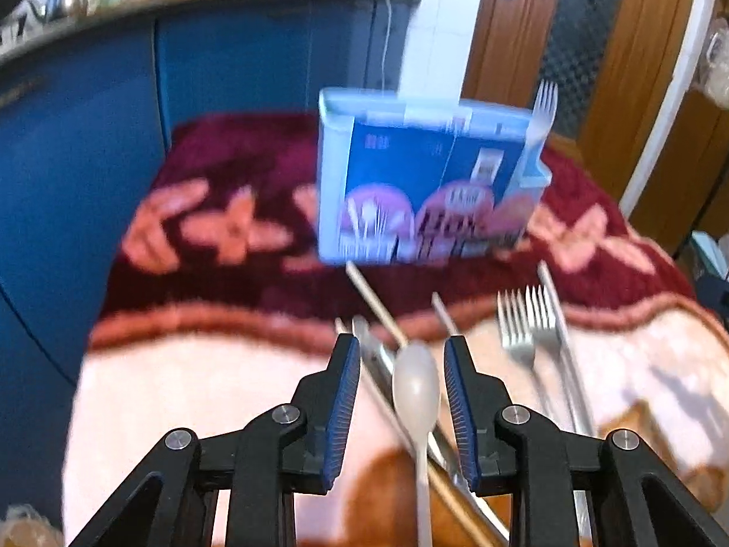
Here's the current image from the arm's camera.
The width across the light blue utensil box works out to 134 millimeters.
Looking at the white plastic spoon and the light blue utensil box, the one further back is the light blue utensil box.
